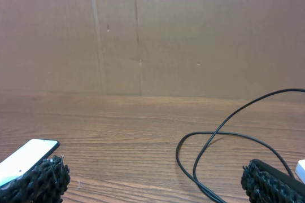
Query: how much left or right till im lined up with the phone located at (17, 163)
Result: Left: 0.274 m
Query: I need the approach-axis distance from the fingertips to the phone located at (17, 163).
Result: About 0.193 m
